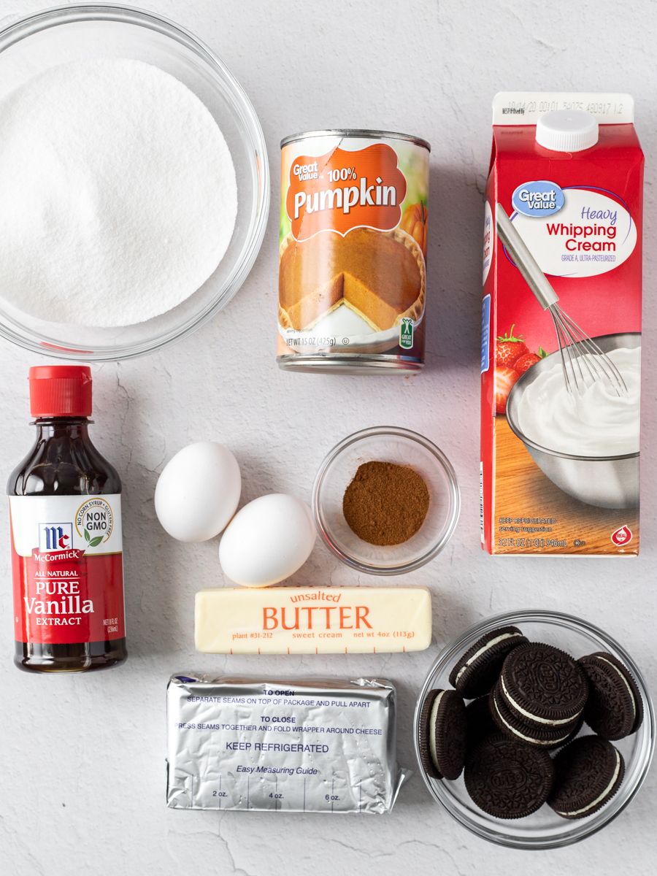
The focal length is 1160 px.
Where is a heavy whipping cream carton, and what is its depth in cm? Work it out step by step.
Pixel: (561, 327)
Opposite edges: (561, 551), (564, 95)
Size in pixels = sqrt((564 - 561)^2 + (551 - 95)^2) = 456 px
Physical size ≈ 22.8 cm
Depth = focal length * physical size / size in pixels = 1160 * 22.8 / 456 = 58.0 cm
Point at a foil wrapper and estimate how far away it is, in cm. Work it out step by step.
Pixel: (282, 744)
Opposite edges: (168, 739), (394, 750)
Size in pixels = sqrt((394 - 168)^2 + (750 - 739)^2) = 226 px
Physical size ≈ 11.8 cm
Depth = focal length * physical size / size in pixels = 1160 * 11.8 / 226 = 60.6 cm
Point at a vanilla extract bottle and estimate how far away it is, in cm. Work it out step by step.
Pixel: (65, 536)
Opposite edges: (60, 365), (70, 670)
Size in pixels = sqrt((70 - 60)^2 + (670 - 365)^2) = 305 px
Physical size ≈ 15.6 cm
Depth = focal length * physical size / size in pixels = 1160 * 15.6 / 305 = 59.3 cm
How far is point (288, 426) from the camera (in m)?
0.636
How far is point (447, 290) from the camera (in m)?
0.632
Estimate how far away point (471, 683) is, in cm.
58.8
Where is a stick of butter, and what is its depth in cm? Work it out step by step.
Pixel: (312, 620)
Opposite edges: (196, 622), (430, 618)
Size in pixels = sqrt((430 - 196)^2 + (622 - 618)^2) = 234 px
Physical size ≈ 12.2 cm
Depth = focal length * physical size / size in pixels = 1160 * 12.2 / 234 = 60.5 cm
